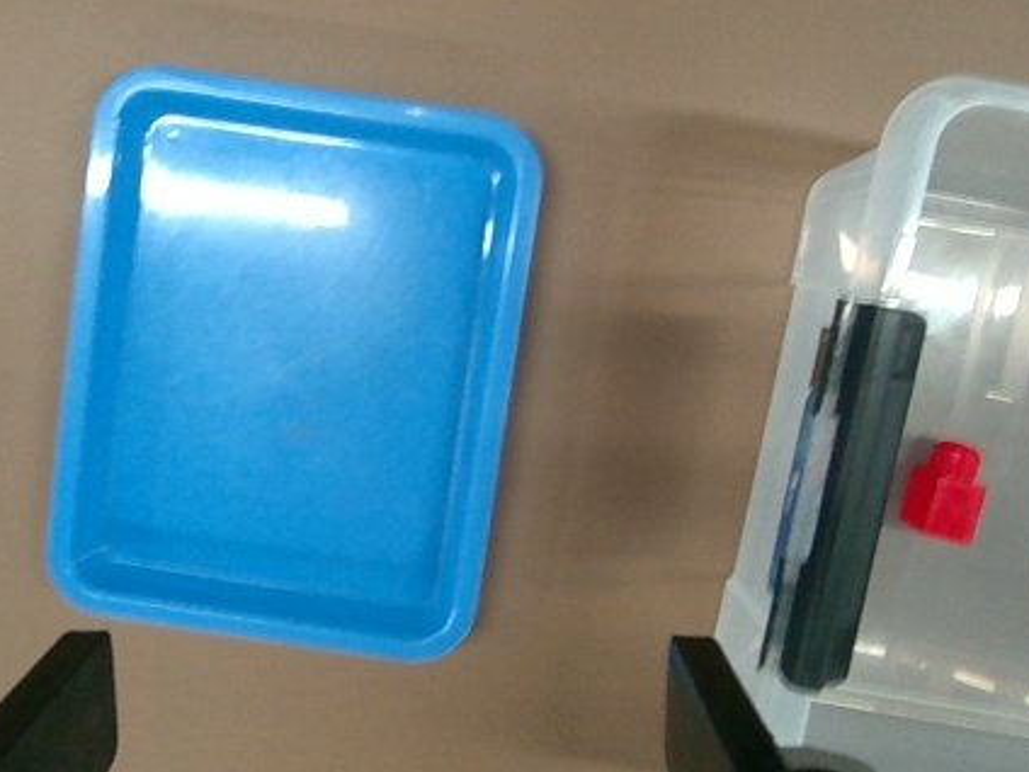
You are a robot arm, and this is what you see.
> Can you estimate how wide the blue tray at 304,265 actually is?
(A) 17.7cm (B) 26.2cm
B
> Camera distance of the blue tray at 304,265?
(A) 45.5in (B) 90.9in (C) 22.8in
C
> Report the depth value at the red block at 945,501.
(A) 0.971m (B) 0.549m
B
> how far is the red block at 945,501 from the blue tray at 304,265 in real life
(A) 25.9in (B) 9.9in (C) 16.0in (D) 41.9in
C
